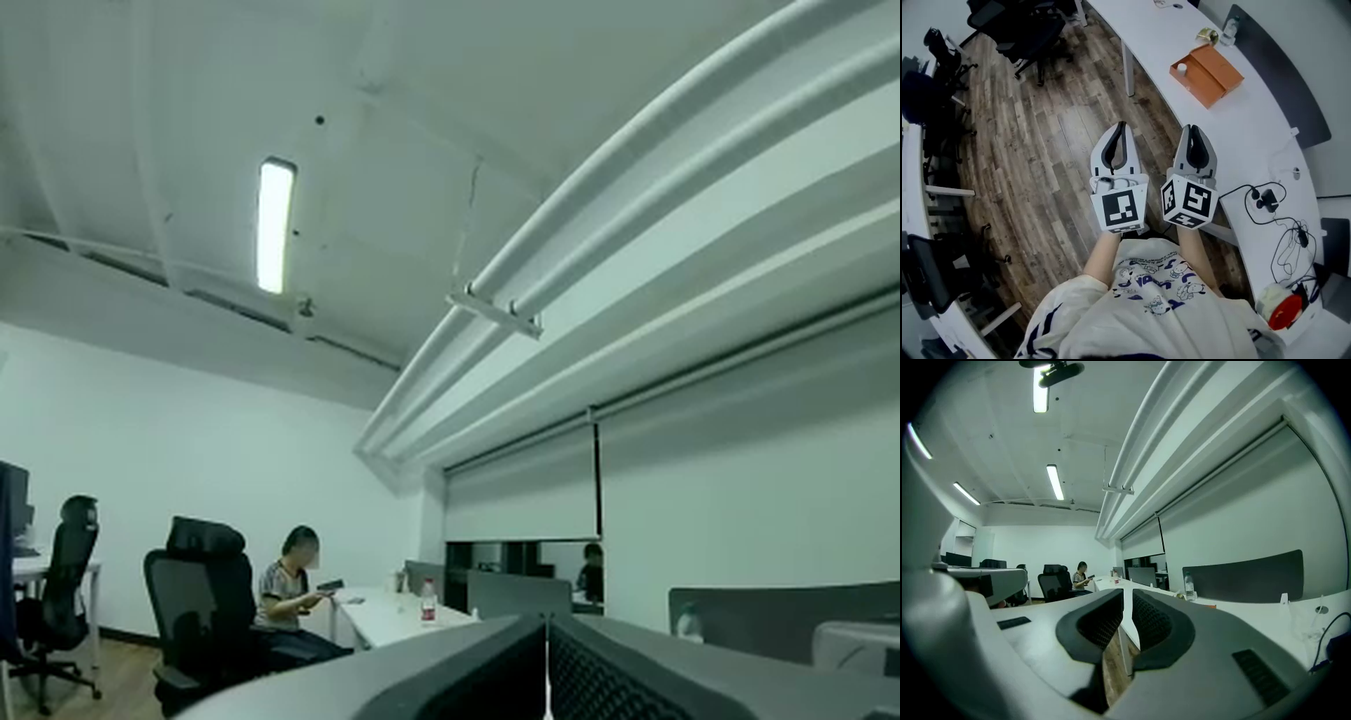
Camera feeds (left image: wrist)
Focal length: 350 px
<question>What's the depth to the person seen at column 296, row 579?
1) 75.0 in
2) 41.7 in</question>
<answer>1</answer>
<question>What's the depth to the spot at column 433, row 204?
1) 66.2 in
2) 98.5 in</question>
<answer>2</answer>
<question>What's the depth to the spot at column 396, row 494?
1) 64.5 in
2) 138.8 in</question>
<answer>2</answer>
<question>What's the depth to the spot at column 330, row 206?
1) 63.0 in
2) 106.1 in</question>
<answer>2</answer>
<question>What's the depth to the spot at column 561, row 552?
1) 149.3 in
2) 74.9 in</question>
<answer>2</answer>
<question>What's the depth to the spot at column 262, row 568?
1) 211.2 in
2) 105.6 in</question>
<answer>2</answer>
